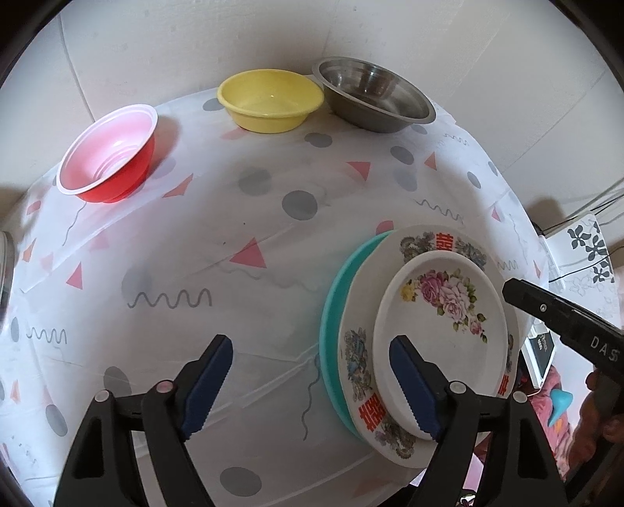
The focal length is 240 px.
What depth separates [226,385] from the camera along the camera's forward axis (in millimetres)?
146

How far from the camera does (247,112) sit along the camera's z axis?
182 millimetres

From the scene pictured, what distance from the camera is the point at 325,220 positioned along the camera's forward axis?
0.20 metres

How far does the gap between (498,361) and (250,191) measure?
0.28 metres

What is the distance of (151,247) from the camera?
0.17 m

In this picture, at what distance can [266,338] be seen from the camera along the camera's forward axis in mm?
162

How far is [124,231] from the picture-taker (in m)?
0.16

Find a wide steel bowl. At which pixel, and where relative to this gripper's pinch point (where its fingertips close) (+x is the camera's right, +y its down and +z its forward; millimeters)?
[374,100], offset (95, -287, 148)

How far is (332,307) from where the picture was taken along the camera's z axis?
167 millimetres

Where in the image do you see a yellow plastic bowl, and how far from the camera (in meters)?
(271, 100), 0.241 meters

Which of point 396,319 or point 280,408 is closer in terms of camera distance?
point 280,408

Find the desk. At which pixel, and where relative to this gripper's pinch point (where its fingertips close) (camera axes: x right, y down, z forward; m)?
(273, 218), offset (-0.030, -0.077, 0.060)

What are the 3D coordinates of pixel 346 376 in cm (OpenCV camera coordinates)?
(2.1, 6.2, 13.0)

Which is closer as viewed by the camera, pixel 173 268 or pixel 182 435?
pixel 182 435

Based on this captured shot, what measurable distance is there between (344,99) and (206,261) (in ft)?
0.72

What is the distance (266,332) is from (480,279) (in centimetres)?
19.0

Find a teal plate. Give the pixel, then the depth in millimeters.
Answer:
(332, 312), 166 millimeters

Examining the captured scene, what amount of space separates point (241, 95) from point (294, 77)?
68 mm

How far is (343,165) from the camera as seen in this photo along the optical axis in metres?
0.23

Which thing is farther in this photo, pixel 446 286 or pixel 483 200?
pixel 483 200

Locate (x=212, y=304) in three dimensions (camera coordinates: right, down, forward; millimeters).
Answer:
(-71, 24, 162)
